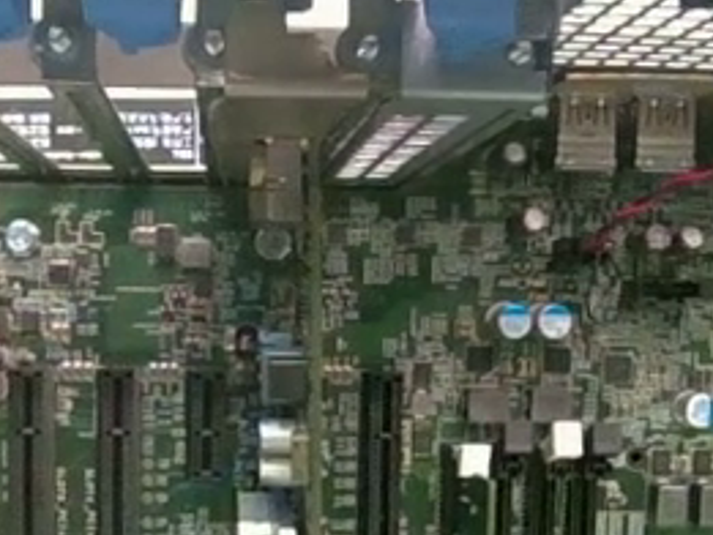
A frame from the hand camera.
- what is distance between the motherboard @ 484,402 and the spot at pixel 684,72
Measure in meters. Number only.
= 0.084
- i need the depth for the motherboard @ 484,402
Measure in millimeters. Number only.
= 255
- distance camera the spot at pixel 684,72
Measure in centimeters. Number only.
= 22.9
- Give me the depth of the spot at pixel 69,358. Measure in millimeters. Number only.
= 247
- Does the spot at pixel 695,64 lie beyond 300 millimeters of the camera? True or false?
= False
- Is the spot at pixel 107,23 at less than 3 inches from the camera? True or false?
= False
